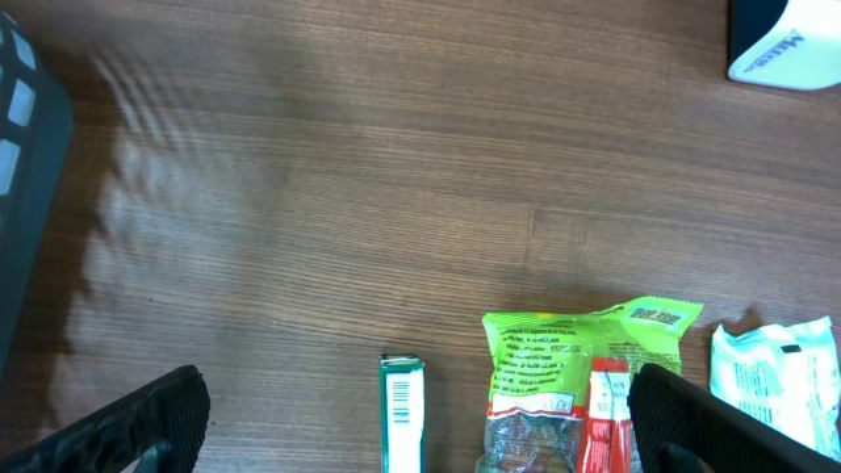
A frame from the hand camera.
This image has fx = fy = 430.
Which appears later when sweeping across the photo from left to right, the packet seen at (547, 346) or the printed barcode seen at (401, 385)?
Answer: The packet.
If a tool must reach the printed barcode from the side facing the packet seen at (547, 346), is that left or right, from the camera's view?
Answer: Right.
